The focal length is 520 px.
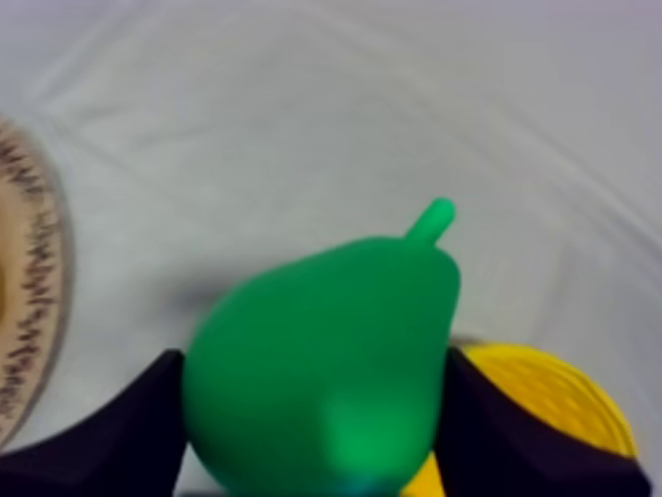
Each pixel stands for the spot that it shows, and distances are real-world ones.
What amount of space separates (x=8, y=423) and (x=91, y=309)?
0.10 metres

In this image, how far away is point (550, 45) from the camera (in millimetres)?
417

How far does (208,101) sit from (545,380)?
0.32 meters

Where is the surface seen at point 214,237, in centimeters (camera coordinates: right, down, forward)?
(-8.1, -0.8, 35.4)

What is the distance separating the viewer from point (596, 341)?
398 mm

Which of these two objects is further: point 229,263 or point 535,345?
point 535,345

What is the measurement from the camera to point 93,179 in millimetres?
344

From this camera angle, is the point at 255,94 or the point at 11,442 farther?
the point at 255,94

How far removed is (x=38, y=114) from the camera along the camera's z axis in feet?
1.13

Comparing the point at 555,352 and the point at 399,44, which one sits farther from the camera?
the point at 399,44

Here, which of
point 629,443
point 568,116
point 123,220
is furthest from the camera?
point 568,116

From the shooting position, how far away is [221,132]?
374mm

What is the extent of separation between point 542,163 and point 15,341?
446 mm

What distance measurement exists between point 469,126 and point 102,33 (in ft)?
1.06

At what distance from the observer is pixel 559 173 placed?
42.8 cm

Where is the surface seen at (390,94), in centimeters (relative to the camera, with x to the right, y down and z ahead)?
(4.9, -12.8, 41.2)

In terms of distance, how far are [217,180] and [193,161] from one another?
23 mm

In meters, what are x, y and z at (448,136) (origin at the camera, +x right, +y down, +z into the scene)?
(0.098, -0.093, 0.414)

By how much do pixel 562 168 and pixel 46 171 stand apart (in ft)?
1.41

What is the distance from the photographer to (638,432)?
387mm

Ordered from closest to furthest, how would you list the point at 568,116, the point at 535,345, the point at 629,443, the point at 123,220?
the point at 629,443 → the point at 123,220 → the point at 535,345 → the point at 568,116

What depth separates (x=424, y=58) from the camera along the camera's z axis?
42.6 centimetres

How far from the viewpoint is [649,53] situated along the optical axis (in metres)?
0.40
